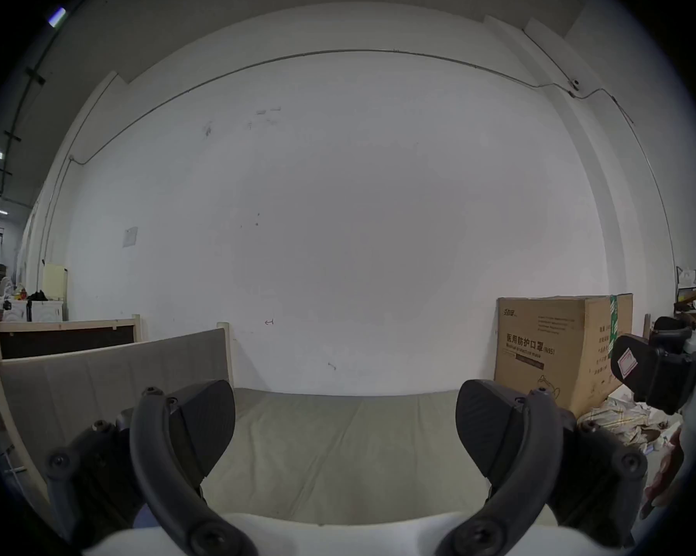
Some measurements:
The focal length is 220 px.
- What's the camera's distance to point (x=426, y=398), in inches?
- Roughly 37.2in.
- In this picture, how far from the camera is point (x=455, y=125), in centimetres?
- Roughly 112.9cm.
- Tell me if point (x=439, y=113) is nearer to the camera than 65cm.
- No.
